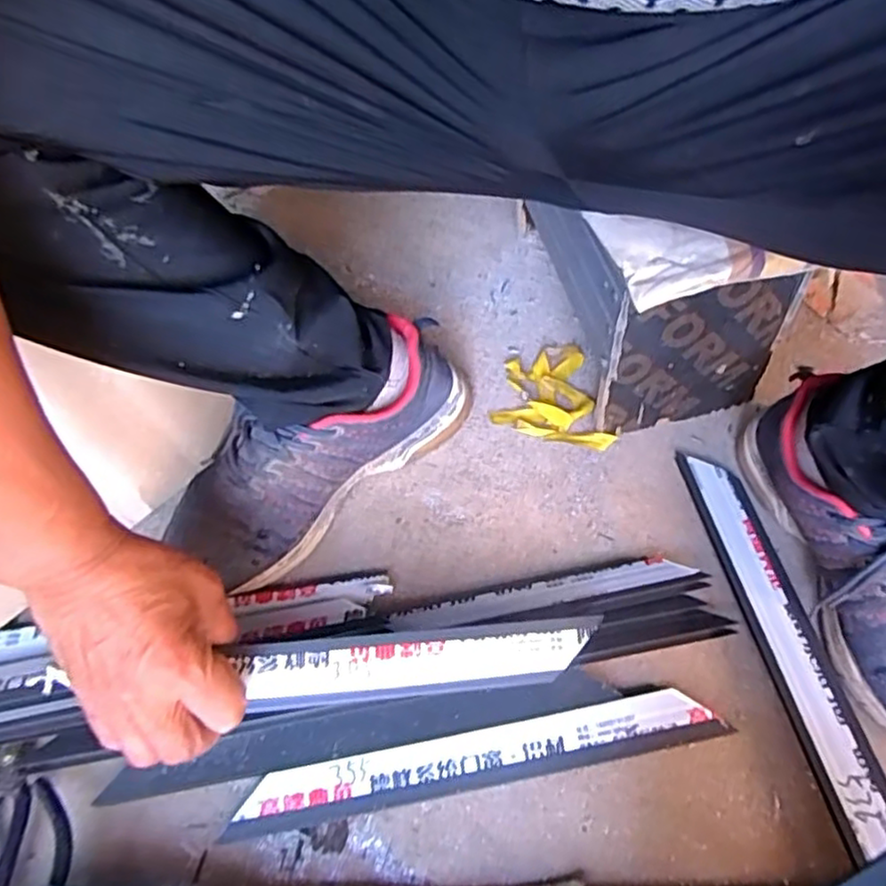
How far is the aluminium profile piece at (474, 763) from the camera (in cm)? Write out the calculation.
Edge pixels: (233, 814), (708, 709)
Physical span ~ 32.8 cm
Span in the image = sqrt((708 - 233)**2 + (814 - 709)**2) = 486 px
Focal length ~ 700 px
Distance from the camera = focal length * physical span / span in the image = 700 * 32.8 / 486 = 47.2 cm
